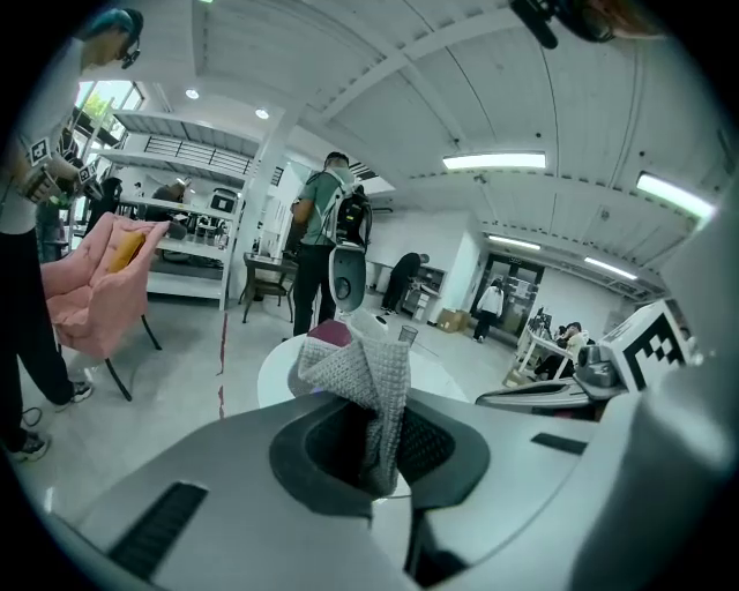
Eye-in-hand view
The spot at pixel (426, 233) has a depth from the camera of 389cm.
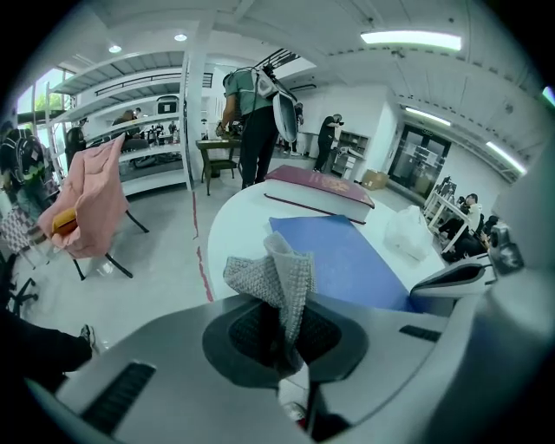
The spot at pixel (395, 235) has a depth from the camera of 20cm.
